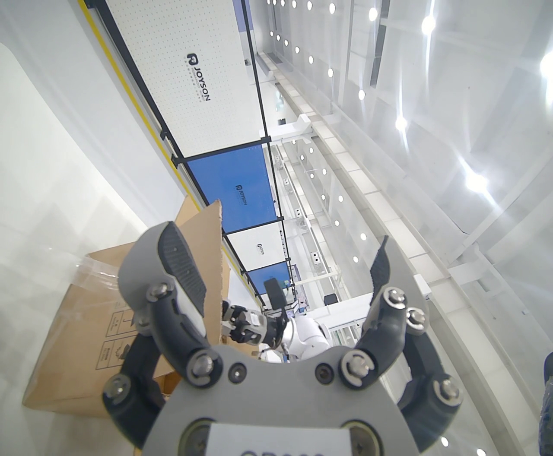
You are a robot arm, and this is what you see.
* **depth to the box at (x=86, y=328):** 0.23 m
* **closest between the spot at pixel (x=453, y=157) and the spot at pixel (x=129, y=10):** the spot at pixel (x=129, y=10)
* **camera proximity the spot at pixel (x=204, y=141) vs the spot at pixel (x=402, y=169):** the spot at pixel (x=204, y=141)
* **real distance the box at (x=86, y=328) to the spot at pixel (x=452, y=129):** 5.53 m
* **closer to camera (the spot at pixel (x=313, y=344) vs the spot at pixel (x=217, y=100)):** the spot at pixel (x=313, y=344)
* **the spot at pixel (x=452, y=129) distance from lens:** 3.87 m
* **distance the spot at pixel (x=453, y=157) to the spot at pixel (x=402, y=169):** 1.23 m
